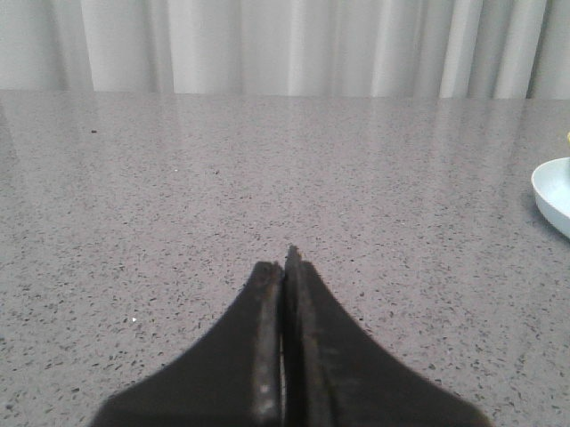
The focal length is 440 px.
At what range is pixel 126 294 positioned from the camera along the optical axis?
0.792 feet

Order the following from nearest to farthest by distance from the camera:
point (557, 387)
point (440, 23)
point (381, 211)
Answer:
point (557, 387), point (381, 211), point (440, 23)

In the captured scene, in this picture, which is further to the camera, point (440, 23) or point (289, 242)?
point (440, 23)

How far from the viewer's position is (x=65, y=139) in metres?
0.487

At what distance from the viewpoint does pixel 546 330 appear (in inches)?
8.55

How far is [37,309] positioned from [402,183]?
0.927ft

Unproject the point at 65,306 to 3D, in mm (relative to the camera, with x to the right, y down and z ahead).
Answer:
(-116, 59, 232)

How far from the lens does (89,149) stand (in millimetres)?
456

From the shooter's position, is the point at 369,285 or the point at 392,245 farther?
the point at 392,245

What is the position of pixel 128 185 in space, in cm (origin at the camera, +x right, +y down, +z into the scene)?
(-13.4, -0.7, 37.4)

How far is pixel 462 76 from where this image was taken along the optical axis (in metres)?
0.678

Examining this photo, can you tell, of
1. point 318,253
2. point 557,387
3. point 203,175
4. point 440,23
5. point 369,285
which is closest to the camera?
point 557,387

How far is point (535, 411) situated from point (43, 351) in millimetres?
214

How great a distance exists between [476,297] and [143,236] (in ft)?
0.689

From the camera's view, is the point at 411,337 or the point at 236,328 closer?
the point at 236,328

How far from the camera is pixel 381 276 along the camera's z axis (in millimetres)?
257

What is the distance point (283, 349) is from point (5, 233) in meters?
0.276

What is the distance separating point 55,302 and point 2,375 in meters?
0.049

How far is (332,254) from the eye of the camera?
278 mm

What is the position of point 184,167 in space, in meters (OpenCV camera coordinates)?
(-0.095, -0.025, 0.411)

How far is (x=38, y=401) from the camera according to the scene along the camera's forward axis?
179 mm

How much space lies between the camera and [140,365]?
0.196 metres

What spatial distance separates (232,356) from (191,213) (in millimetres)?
264
